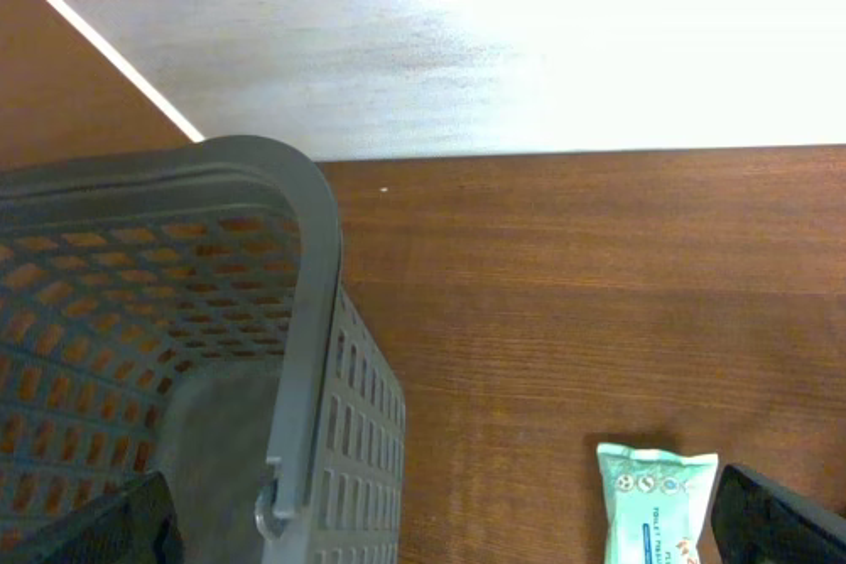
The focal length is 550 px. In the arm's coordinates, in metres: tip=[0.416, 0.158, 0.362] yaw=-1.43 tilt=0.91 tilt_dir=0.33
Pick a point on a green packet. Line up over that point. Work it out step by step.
Green packet: pixel (657, 482)
Spot straight below the gripper: (557, 544)
Gap right in the picture ≈ 0.076 m
Gap up in the picture ≈ 0.041 m
Picture right, in the arm's axes = (cos(yaw), sin(yaw)) = (cos(-1.43), sin(-1.43)) = (0.140, -0.990)
Picture up, in the arm's axes = (-sin(yaw), cos(yaw)) = (0.990, 0.140)
Move = gap right × picture right + gap up × picture up = 0.076 × (0.140, -0.990) + 0.041 × (0.990, 0.140) = (0.051, -0.070) m
Target = tip + move = (0.416, 0.158) + (0.051, -0.070) = (0.467, 0.088) m
Distance to move = √(0.051² + (-0.070)²) = 0.087 m
Lined up before the move (within 0.02 m)? 0.087 ≥ 0.02, so no
